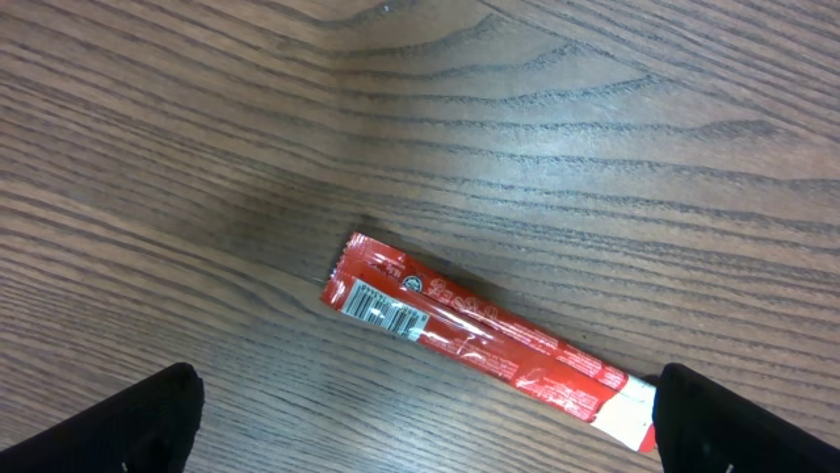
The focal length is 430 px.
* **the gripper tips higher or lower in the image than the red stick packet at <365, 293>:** Lower.
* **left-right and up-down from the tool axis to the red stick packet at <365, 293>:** Left 0.02 m, down 0.02 m.
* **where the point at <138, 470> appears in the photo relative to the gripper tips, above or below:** Below.
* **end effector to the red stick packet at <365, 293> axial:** 0.07 m.
